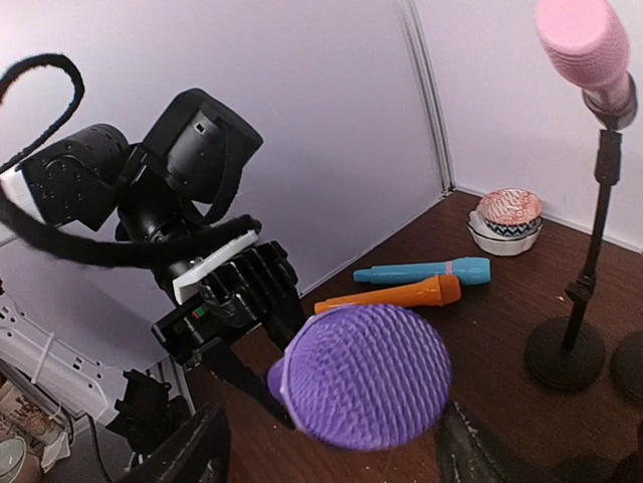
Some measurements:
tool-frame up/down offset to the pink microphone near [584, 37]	12.4 centimeters up.
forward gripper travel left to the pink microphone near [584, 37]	5.6 centimeters.
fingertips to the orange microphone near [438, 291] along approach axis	34.1 centimeters.
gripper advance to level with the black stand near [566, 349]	19.2 centimeters.
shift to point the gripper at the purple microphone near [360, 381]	0.7 centimeters right, 2.1 centimeters up.
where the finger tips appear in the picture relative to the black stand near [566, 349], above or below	Below.
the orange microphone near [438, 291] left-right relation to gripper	Right.
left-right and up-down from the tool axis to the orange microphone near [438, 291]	16.0 centimeters right, 17.2 centimeters down.
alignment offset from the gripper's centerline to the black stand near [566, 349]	29.6 centimeters right, 17.4 centimeters down.
